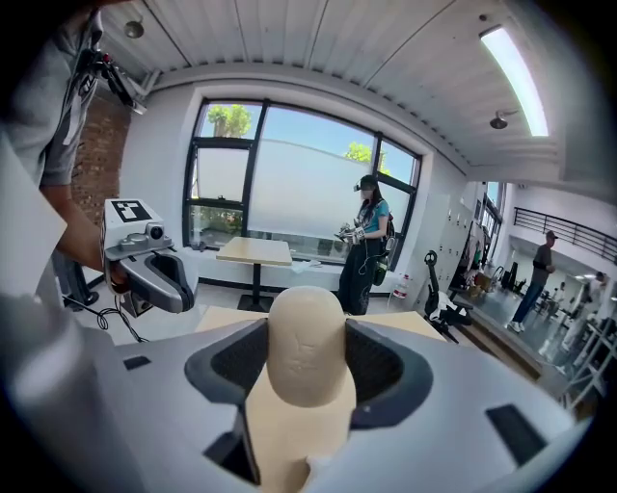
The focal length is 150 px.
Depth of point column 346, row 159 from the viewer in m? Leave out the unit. 1.86
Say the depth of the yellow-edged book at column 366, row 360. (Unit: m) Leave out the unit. Not in view
